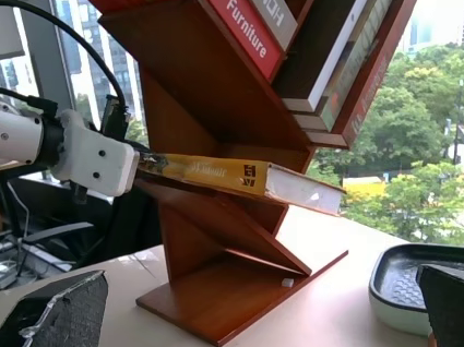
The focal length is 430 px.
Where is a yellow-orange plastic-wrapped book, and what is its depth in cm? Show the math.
Location: (242, 177)
Opposite edges: (237, 194), (244, 161)
Apparent span = sqrt((244 - 237)^2 + (194 - 161)^2) = 34 px
Real span ≈ 2.8 cm
Depth = focal length * real span / apparent span = 430 * 2.8 / 34 = 35.4 cm
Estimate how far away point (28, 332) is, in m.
0.07
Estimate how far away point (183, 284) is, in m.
0.58
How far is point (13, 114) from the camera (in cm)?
34.9
